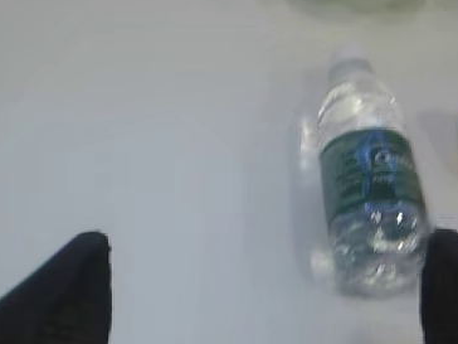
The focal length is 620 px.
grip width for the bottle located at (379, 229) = 5.5 centimetres
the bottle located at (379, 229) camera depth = 34.1 centimetres
